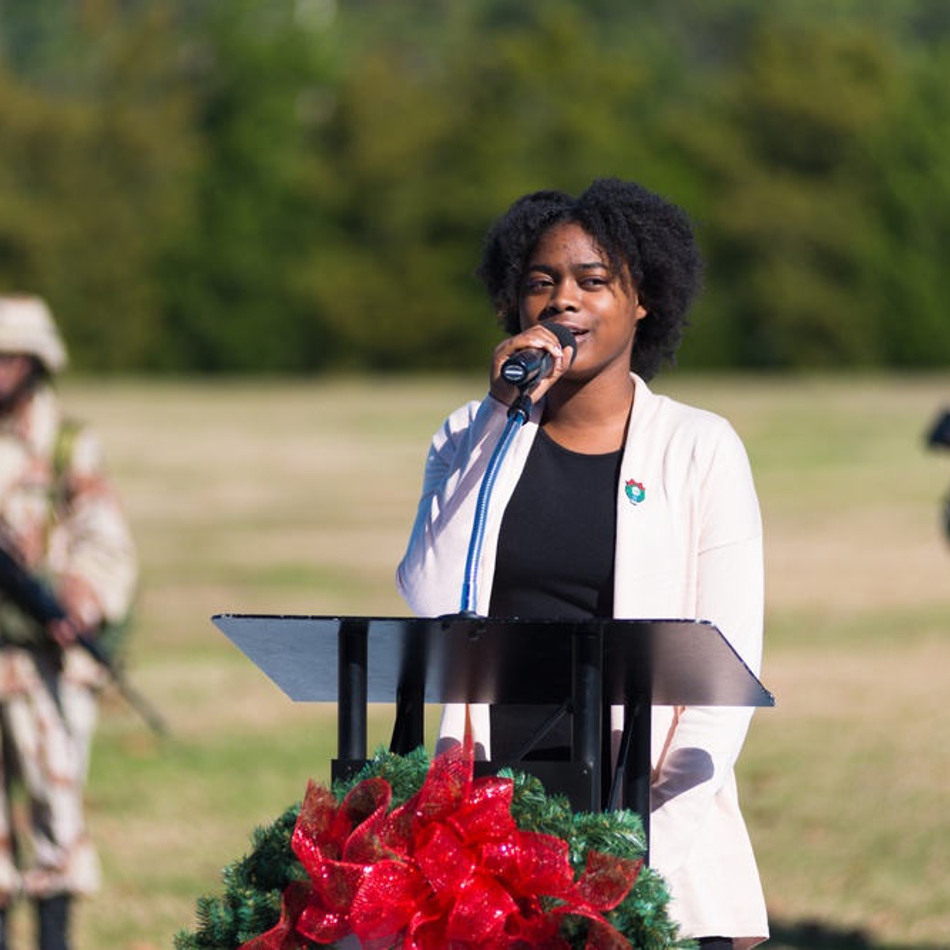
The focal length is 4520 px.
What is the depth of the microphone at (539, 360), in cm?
783.5
